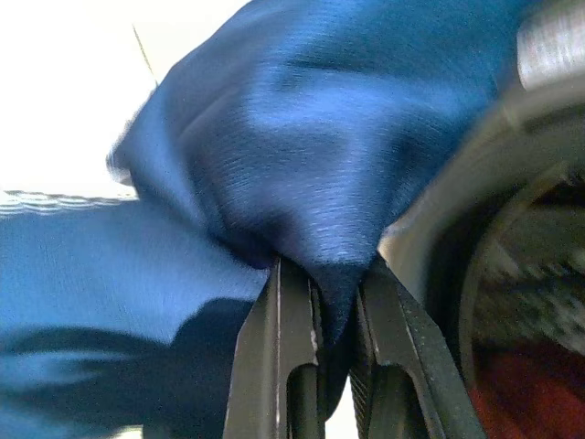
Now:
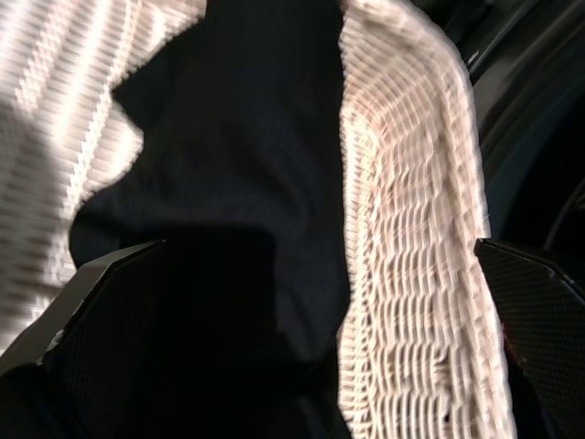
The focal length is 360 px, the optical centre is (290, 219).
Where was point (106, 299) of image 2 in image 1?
on the gripper
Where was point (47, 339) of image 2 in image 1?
on the gripper
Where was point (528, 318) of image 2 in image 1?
on the gripper
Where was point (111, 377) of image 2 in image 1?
on the gripper
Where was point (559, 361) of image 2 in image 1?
on the gripper
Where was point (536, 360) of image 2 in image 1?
on the gripper
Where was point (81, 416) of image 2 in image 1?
on the gripper
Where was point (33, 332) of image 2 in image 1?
on the gripper
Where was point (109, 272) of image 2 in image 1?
on the gripper
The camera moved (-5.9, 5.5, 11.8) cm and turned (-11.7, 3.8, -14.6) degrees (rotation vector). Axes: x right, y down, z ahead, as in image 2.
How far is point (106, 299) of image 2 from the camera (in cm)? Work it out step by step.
Match in image 1: it moves with the camera, so can't triangulate
Estimated depth ≈ 7.5 cm
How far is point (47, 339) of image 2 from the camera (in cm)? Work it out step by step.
Match in image 1: it moves with the camera, so can't triangulate
Estimated depth ≈ 6.1 cm
